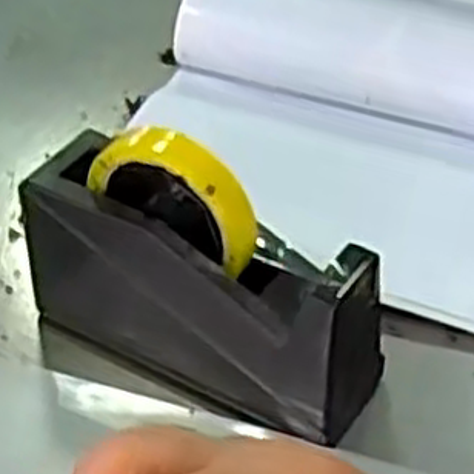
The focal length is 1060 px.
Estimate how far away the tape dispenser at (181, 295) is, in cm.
56.9
